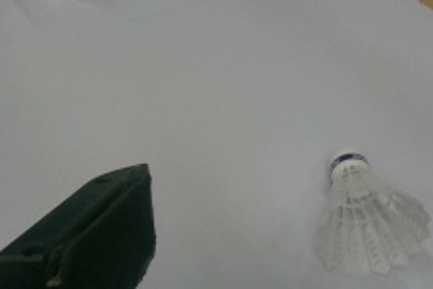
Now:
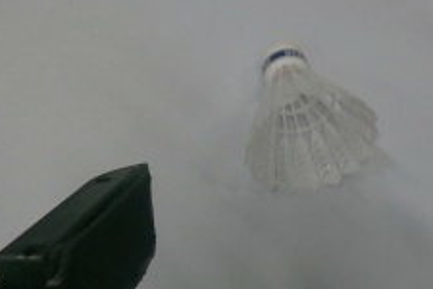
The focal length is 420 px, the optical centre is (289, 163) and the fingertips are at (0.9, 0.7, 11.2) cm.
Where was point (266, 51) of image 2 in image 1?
[335, 153]
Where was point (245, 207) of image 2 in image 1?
[305, 282]
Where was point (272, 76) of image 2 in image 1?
[338, 174]
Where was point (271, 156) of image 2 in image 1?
[331, 240]
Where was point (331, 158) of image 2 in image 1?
[382, 250]
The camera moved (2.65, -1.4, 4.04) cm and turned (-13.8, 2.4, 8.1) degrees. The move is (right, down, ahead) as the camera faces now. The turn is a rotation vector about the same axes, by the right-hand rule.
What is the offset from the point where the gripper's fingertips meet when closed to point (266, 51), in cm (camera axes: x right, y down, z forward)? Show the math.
Match in image 1: (335, 153)
Lens distortion: small
Corrected for the turn = (335, 153) rotated by (13.8, -2.4, -8.1) degrees = (309, 44)
Parallax in x = 309 − 266 = 43 px
Pixels from centre = 309 − 289 = 20 px
Depth = (focal length × move right − pixels from centre × move ahead) ÷ parallax = (420 × 2.65 − 20 × 4.04) ÷ 43 = (1113 − 80.8) ÷ 43 = 1032.2 ÷ 43 = 24.0 cm
Right of the camera = (x − centre x) × depth ÷ focal length = (266 − 289) × 24.0 ÷ 420 = -1.3 cm
Down from the camera = (y − centre y) × depth ÷ focal length = (51 − 163) × 24.0 ÷ 420 = -6.4 cm
Offset = (right, down, depth) − fingertips = (-1.3, -6.4, 24.0) − (0.9, 0.7, 11.2) = (-2.2, -7.1, 12.8) cm
Would closing now pinch that exact spot? no
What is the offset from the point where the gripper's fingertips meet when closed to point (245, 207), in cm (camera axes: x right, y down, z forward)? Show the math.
Match in image 1: (305, 282)
Lens distortion: small
Corrected for the turn = (305, 282) rotated by (13.8, -2.4, -8.1) degrees = (296, 176)
Parallax in x = 296 − 245 = 51 px
Pixels from centre = 296 − 289 = 7 px
Depth = (focal length × move right − pixels from centre × move ahead) ÷ parallax = (420 × 2.65 − 7 × 4.04) ÷ 51 = (1113 − 28.28) ÷ 51 = 1084.72 ÷ 51 = 21.3 cm
Right of the camera = (x − centre x) × depth ÷ focal length = (245 − 289) × 21.3 ÷ 420 = -2.2 cm
Down from the camera = (y − centre y) × depth ÷ focal length = (207 − 163) × 21.3 ÷ 420 = 2.2 cm
Offset = (right, down, depth) − fingertips = (-2.2, 2.2, 21.3) − (0.9, 0.7, 11.2) = (-3.1, 1.5, 10.1) cm
Would closing now pinch that exact spot? no
